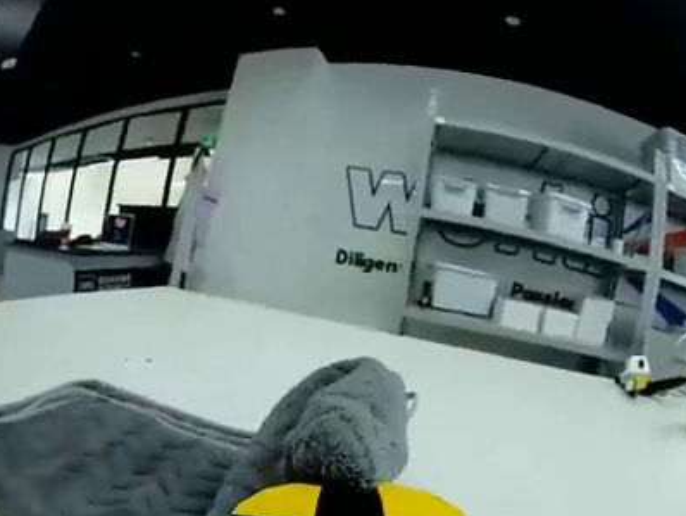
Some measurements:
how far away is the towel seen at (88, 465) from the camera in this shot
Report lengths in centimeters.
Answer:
16.6
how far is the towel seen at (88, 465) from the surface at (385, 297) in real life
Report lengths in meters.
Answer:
2.508
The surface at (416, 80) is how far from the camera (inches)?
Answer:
104.5
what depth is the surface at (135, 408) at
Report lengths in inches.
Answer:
10.9
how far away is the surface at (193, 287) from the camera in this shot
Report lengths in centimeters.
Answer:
282.0
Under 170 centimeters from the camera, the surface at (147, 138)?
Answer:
No
